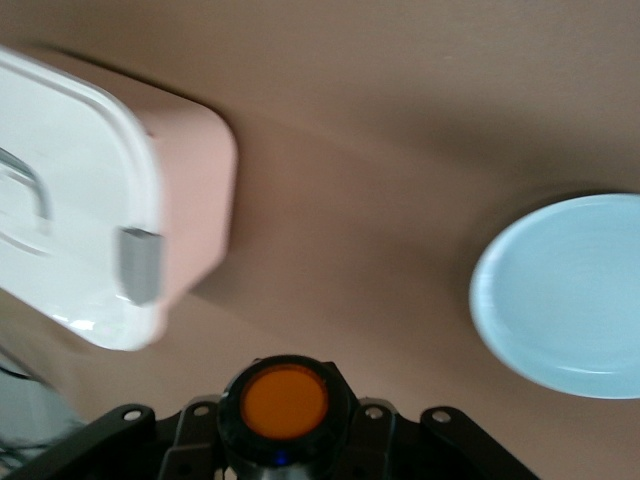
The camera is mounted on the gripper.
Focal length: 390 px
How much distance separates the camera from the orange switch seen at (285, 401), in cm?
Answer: 10.7 cm
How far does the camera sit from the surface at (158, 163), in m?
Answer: 0.272 m
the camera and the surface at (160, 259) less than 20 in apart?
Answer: Yes
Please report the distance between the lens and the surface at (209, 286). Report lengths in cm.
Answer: 50.4 cm
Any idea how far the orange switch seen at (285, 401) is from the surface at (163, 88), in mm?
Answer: 399 mm
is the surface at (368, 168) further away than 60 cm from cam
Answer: No
